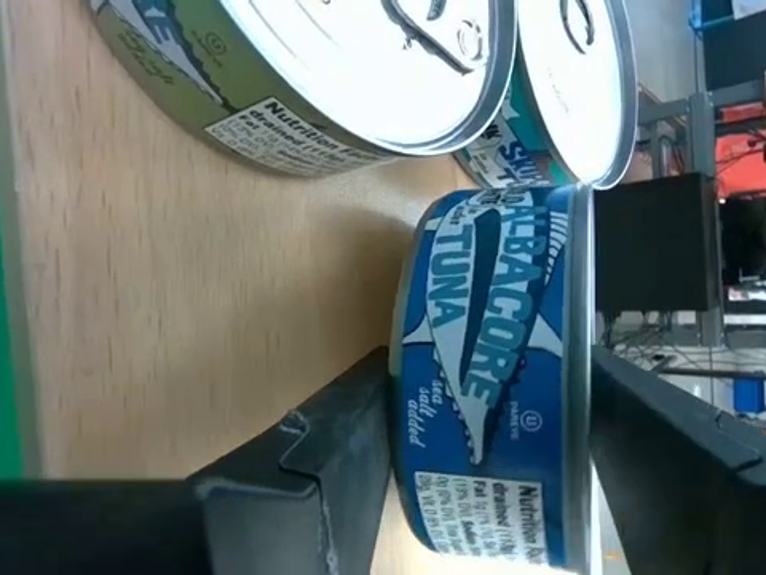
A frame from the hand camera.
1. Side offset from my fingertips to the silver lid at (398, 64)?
Around 2.0 cm left.
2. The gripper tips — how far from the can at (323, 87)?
6.4 cm in a straight line.
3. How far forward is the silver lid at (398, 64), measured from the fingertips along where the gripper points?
Around 0.7 cm to go.
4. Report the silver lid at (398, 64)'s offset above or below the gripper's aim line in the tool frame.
Move the gripper 6.0 cm up.
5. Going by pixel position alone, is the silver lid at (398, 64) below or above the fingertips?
In the picture, the silver lid at (398, 64) is above the fingertips.
